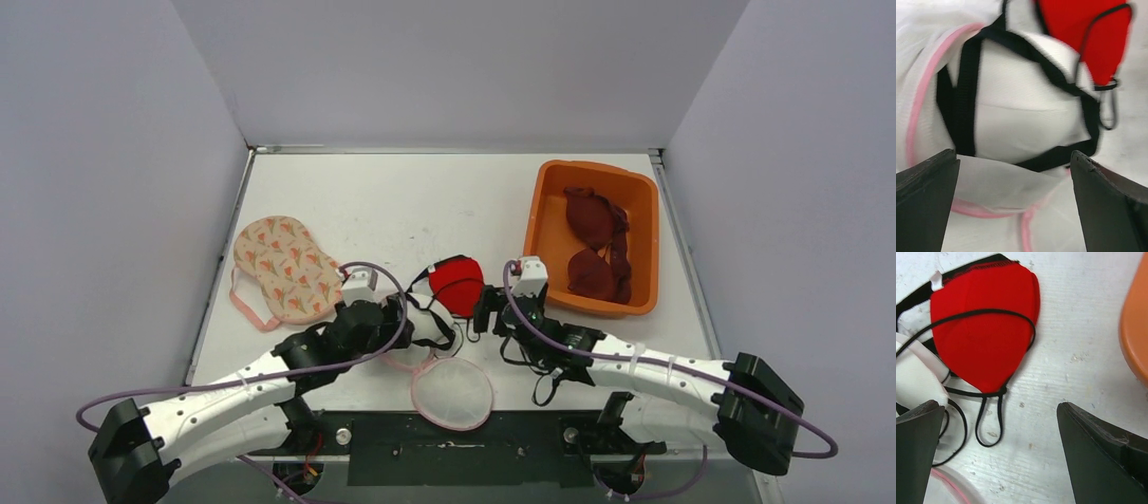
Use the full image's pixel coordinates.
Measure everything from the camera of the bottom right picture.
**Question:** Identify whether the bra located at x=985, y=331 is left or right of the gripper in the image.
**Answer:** I'd say left.

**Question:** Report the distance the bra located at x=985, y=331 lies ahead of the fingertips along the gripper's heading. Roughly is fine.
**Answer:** About 11 cm along the axis.

